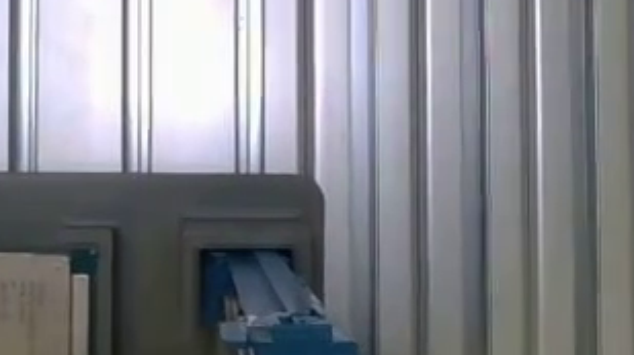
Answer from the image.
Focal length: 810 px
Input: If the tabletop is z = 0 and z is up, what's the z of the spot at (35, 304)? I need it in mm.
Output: ~23mm
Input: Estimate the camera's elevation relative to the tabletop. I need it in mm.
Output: ~284mm
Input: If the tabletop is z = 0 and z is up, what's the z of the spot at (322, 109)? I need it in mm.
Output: ~0mm
